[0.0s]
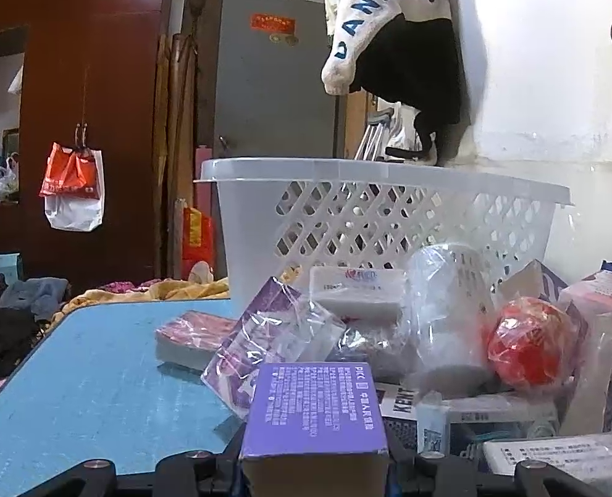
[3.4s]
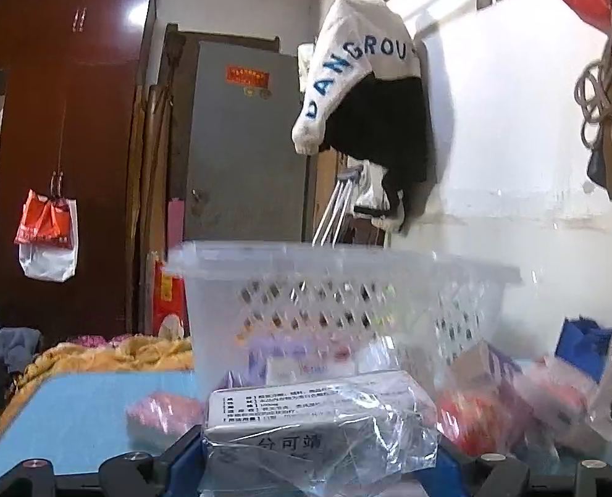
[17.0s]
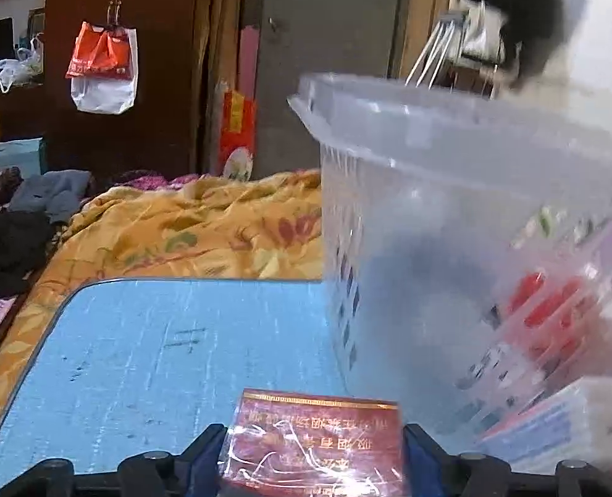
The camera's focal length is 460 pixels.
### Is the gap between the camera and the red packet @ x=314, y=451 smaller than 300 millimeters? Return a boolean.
True

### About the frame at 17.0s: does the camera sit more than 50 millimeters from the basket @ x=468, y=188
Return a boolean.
True

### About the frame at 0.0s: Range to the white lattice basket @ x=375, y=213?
Approximately 293 millimeters.

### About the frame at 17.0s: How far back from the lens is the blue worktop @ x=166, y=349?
Approximately 219 millimeters.

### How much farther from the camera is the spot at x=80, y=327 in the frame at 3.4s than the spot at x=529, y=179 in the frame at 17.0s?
2148 millimeters.

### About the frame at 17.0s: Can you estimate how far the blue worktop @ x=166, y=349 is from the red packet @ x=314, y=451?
Approximately 122 millimeters.

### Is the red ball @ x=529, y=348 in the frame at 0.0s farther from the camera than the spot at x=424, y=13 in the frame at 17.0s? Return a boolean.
False

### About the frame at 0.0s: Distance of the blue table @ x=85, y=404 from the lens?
Approximately 226 millimeters.

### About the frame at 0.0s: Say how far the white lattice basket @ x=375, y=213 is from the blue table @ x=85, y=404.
Approximately 210 millimeters.

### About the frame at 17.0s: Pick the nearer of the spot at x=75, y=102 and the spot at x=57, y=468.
The spot at x=57, y=468.

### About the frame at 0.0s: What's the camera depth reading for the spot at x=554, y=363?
Approximately 175 millimeters.

